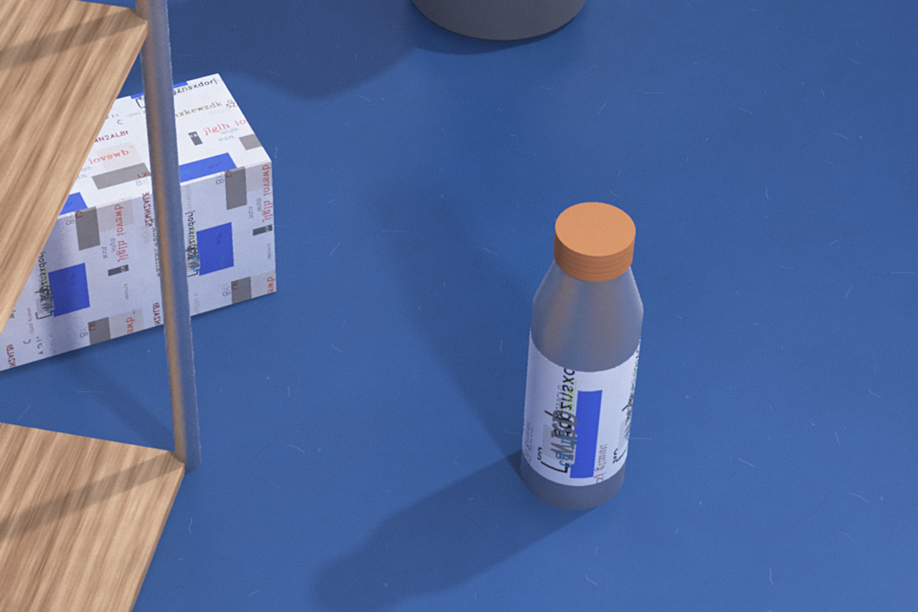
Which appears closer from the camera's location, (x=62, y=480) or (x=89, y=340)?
(x=62, y=480)

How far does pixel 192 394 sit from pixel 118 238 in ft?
0.28

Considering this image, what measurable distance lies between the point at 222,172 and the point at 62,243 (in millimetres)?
73

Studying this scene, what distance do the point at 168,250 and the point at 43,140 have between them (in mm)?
128

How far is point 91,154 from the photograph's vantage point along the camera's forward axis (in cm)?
95.8

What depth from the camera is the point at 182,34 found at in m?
1.15

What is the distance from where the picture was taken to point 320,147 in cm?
108.6

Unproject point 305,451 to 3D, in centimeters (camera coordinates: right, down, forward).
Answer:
(-6.4, 6.1, 94.5)

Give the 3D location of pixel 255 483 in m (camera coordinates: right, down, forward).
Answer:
(-0.083, 0.073, 0.932)

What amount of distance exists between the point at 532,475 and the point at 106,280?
201mm

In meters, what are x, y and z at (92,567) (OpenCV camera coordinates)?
(-0.144, 0.103, 0.891)

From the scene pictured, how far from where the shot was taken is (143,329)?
99.3cm

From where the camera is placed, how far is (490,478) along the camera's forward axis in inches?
36.91

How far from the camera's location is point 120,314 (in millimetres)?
981

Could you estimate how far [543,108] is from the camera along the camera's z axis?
1112mm

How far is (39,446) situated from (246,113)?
0.24 meters

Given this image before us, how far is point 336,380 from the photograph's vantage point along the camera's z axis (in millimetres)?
975

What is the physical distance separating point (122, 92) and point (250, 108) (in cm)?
6.4

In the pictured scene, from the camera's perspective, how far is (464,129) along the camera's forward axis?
1.10 metres
